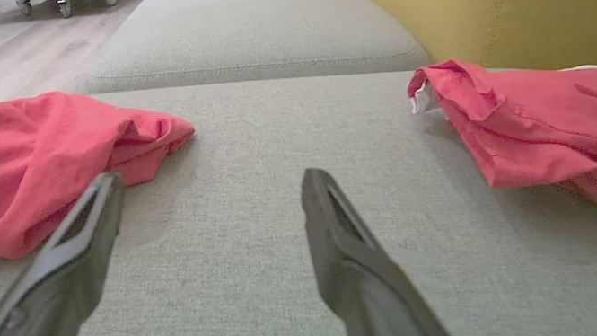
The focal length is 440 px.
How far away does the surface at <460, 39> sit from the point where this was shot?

About 68.3 centimeters from the camera.

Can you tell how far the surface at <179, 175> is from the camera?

The camera is 30.0 centimeters from the surface at <179, 175>.

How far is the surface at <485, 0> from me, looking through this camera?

63.2 centimeters from the camera.

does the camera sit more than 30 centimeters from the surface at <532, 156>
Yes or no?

No

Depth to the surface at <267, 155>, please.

It's 32.3 centimeters away.

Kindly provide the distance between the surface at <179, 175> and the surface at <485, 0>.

51.8 centimeters

